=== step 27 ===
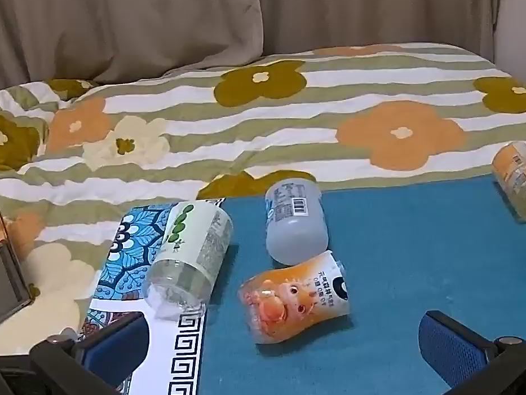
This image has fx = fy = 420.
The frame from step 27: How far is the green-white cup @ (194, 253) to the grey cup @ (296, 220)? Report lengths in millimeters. 99 mm
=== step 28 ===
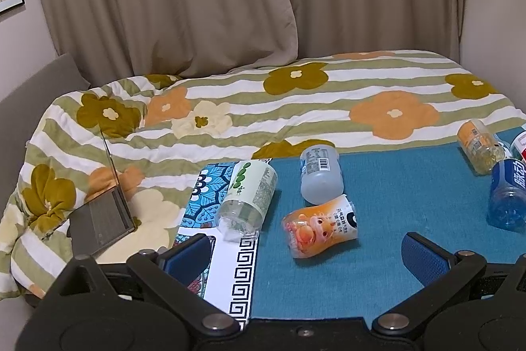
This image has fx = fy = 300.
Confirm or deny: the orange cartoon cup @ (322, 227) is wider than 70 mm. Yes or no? No
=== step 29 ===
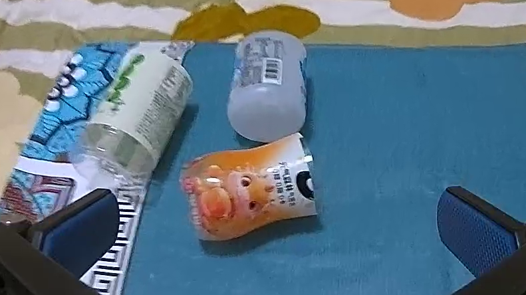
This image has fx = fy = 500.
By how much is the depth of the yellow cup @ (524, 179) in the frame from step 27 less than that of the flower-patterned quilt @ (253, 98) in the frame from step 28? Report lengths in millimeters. 718 mm
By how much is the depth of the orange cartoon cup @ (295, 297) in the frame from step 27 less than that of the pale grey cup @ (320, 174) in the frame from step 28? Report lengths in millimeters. 71 mm
